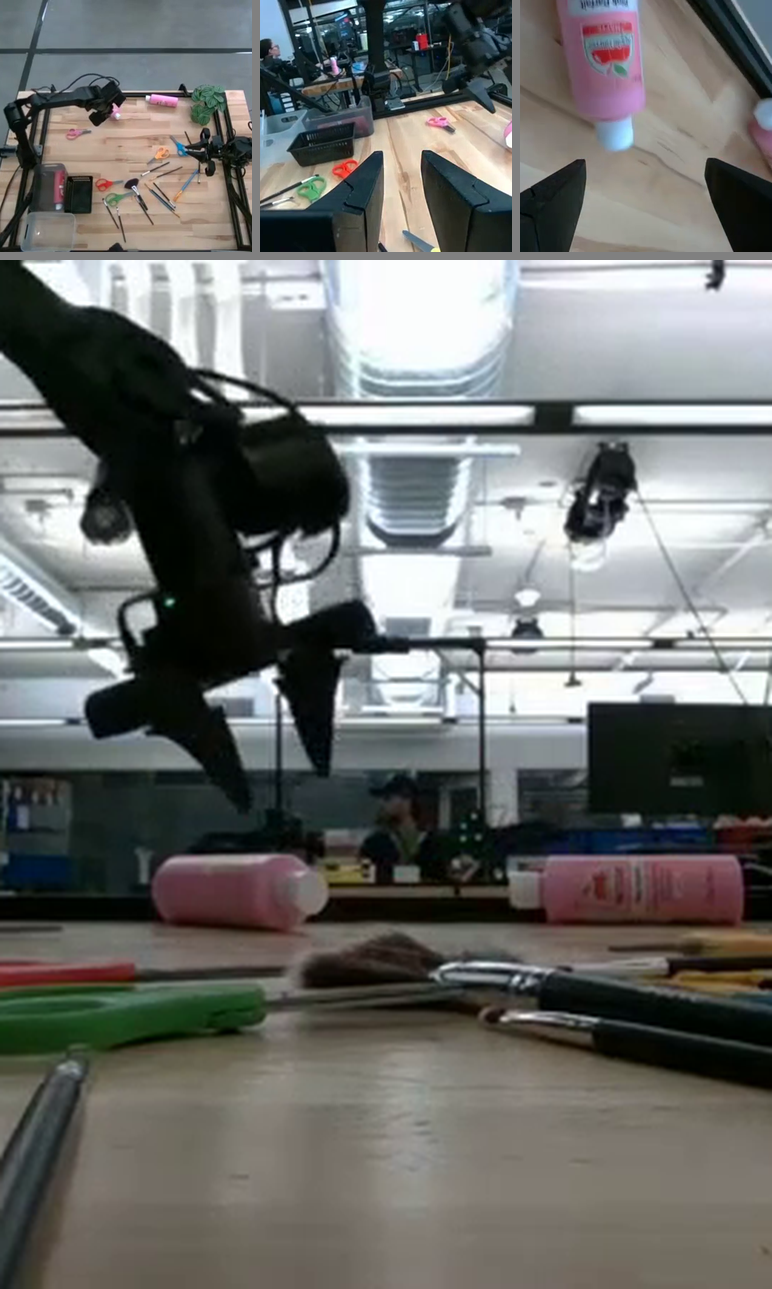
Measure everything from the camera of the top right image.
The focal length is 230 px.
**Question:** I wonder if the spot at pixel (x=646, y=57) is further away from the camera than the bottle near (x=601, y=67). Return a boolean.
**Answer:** true

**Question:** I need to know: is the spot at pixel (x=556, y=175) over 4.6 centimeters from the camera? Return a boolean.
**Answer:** true

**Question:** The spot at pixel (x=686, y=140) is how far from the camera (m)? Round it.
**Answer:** 0.24 meters

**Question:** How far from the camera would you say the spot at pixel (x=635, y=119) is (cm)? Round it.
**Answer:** 20 centimeters

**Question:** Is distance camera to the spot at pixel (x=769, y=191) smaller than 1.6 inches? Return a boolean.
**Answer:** false

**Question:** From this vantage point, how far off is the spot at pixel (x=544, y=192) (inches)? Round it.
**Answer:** 3 inches

